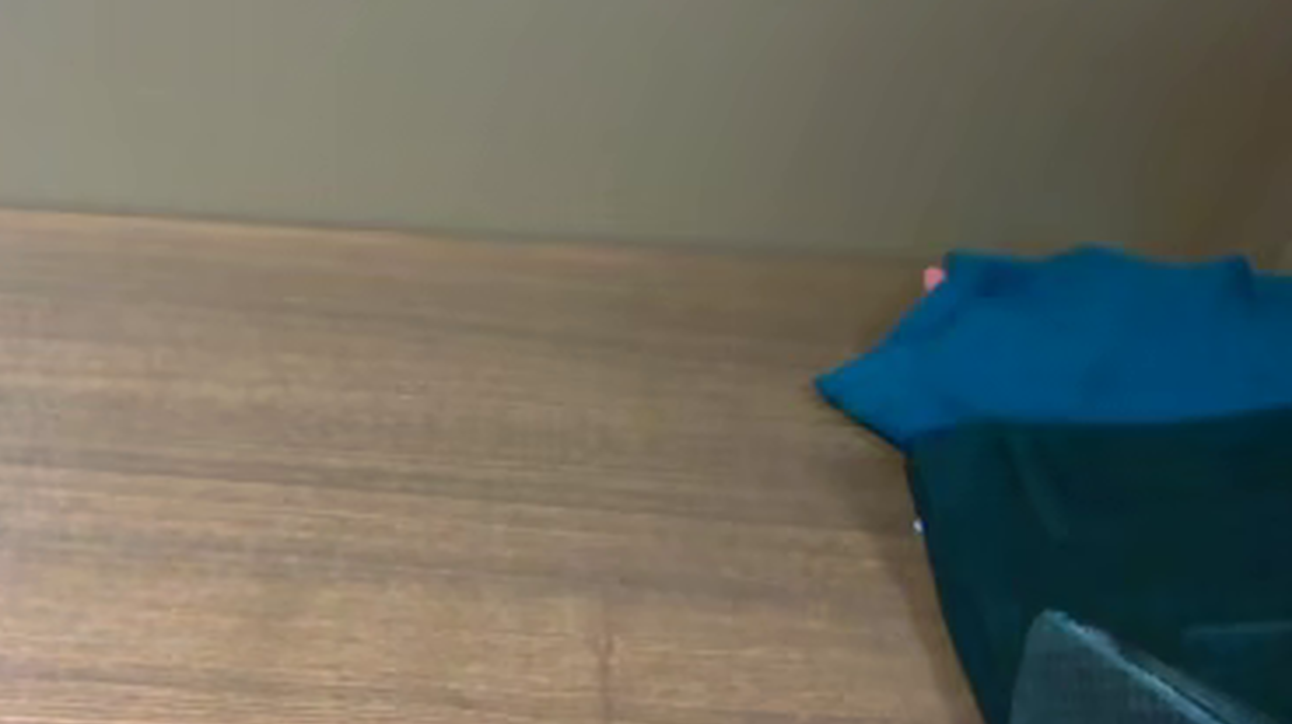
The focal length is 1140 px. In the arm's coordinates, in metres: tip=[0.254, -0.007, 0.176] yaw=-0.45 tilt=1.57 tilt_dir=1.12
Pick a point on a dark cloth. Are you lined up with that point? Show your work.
Dark cloth: pixel (1283, 540)
Where the gripper would land if it went straight down: below the picture
Offset right in the picture: about 0.283 m
Offset up in the picture: about 0.240 m
Picture right, in the arm's axes = (cos(yaw), sin(yaw)) = (cos(-0.45), sin(-0.45)) = (0.900, -0.435)
Picture up, in the arm's axes = (-sin(yaw), cos(yaw)) = (0.435, 0.900)
Move = offset right * picture right + offset up * picture up = 0.283 * (0.900, -0.435) + 0.240 * (0.435, 0.900) = (0.359, 0.093) m
New position = tip + move = (0.254, -0.007) + (0.359, 0.093) = (0.613, 0.086) m
Distance to move = sqrt(0.359^2 + 0.093^2) = 0.371 m
Lined up (within 0.02 m)? 0.371 >= 0.02, so no
